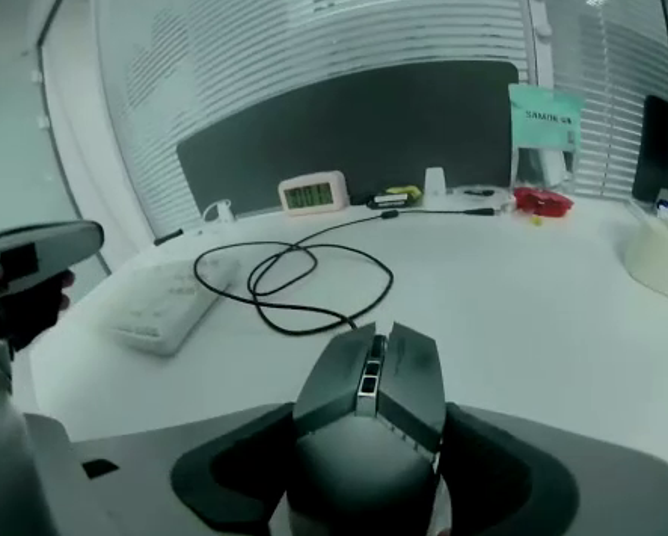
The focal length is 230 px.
the dark grey computer mouse @ (367, 461) camera range - 6 centimetres
direct distance point (311, 148)–the dark grey computer mouse @ (367, 461) - 51 centimetres
point (285, 271) distance to camera - 28 centimetres
camera-to-point (403, 292) distance - 19 centimetres
which farther point (496, 181) or point (358, 489) - point (496, 181)
point (335, 366) depth from viewpoint - 10 centimetres
larger camera distance point (463, 397) or point (311, 148) - point (311, 148)
